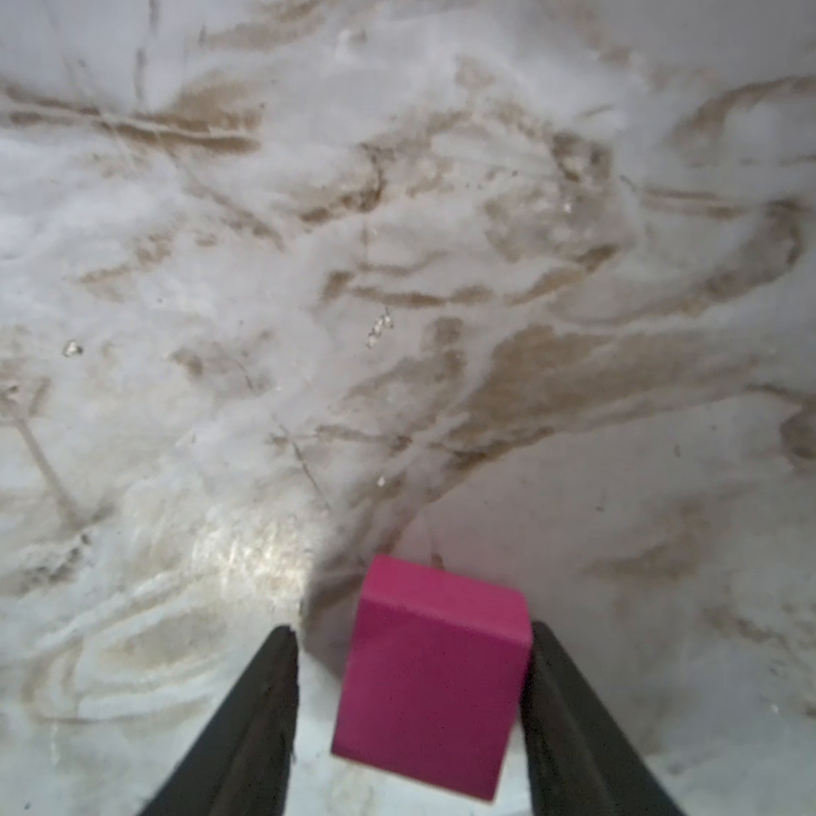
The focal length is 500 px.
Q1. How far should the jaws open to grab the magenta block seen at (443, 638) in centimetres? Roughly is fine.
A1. 3

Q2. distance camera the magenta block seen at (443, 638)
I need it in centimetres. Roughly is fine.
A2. 9

